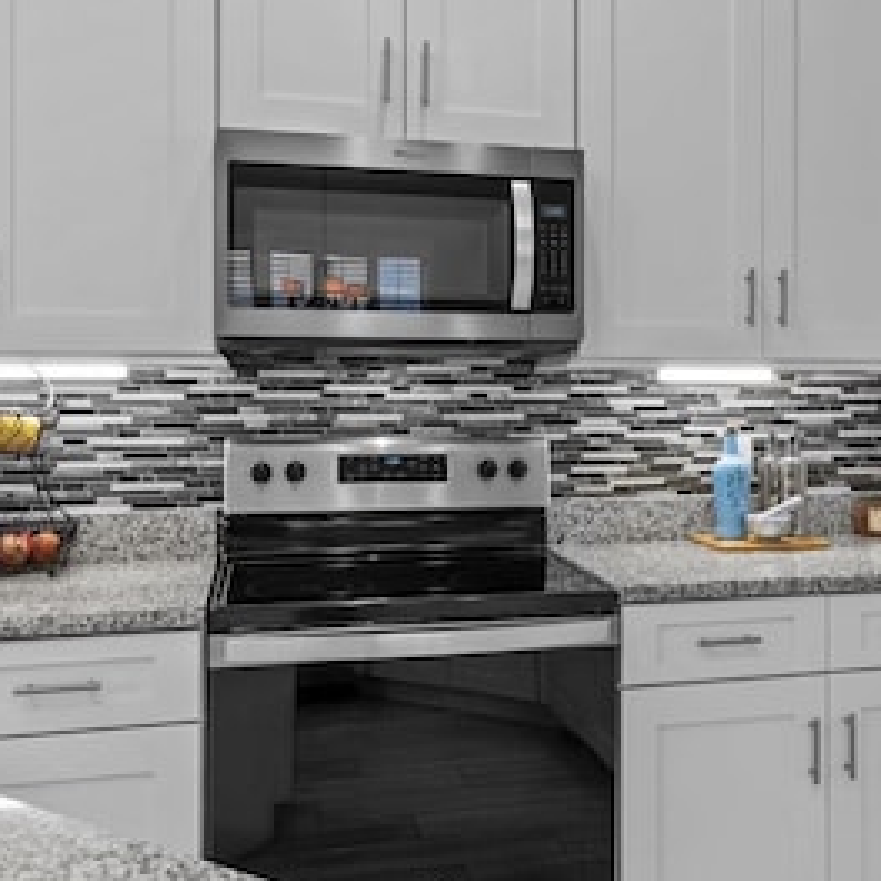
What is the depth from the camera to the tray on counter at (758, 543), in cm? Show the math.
Edges: (689, 541), (830, 545)
Real size across the line of sight ≈ 33.5 cm
Size in the image = sqrt((830 - 689)^2 + (545 - 541)^2) = 141 px
Focal length ≈ 1190 px
Distance from the camera = focal length * real size / size in the image = 1190 * 33.5 / 141 = 282.7 cm
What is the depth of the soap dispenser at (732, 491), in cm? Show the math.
Edges: (732, 428), (732, 541)
Real size across the line of sight ≈ 27.4 cm
Size in the image = 541 - 428 = 113 px
Distance from the camera = focal length * real size / size in the image = 1190 * 27.4 / 113 = 288.5 cm
